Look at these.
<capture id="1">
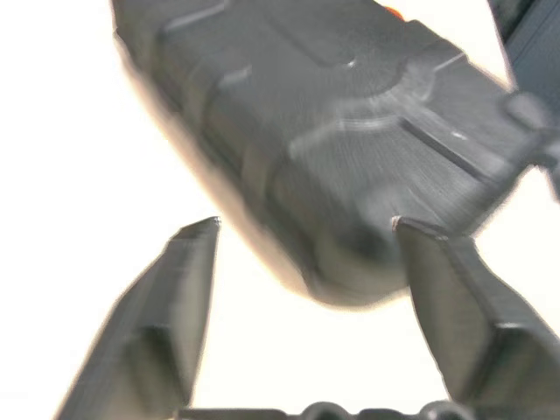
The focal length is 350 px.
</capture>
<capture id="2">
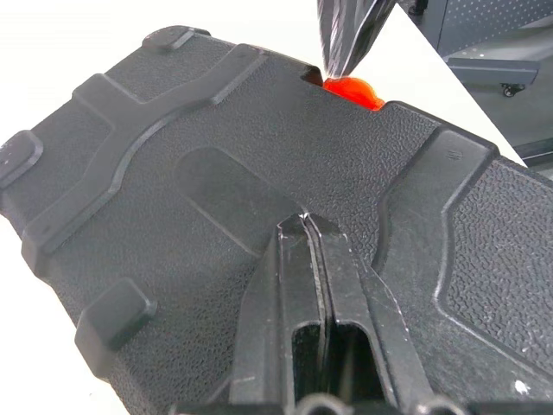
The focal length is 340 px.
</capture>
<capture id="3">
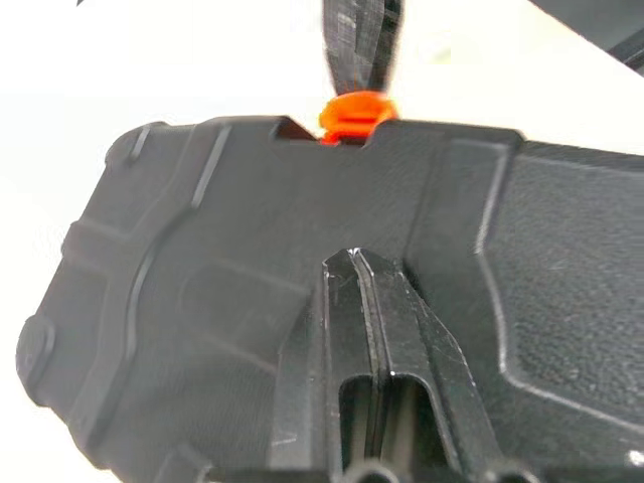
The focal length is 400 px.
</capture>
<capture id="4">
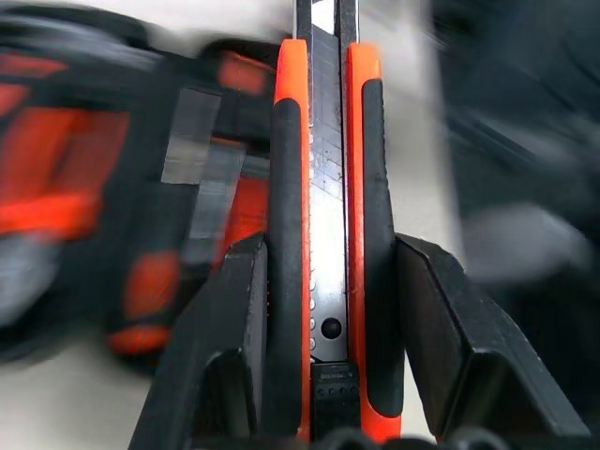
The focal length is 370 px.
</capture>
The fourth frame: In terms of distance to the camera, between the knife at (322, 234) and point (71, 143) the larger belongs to point (71, 143).
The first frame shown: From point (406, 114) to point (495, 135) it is 4.8 centimetres.
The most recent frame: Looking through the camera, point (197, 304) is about 6.6 centimetres away.
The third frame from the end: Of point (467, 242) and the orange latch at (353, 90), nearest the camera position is point (467, 242).
